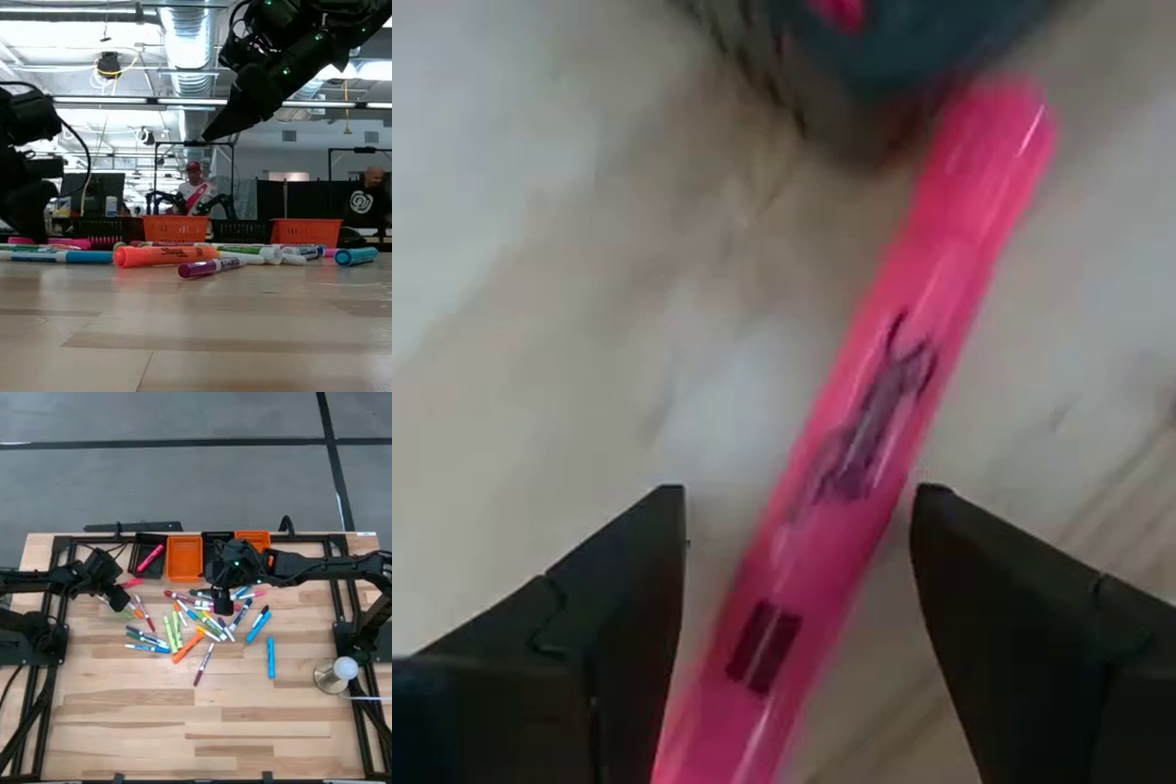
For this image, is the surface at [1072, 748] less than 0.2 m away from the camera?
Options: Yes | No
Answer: Yes
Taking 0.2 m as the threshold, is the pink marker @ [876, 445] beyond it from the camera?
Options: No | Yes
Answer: No
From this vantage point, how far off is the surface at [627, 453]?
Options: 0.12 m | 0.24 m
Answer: 0.12 m
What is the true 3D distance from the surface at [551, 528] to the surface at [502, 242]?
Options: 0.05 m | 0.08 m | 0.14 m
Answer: 0.05 m
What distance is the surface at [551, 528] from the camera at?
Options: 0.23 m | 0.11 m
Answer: 0.11 m
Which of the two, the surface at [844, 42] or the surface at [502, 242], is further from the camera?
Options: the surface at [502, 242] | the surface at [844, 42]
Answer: the surface at [502, 242]
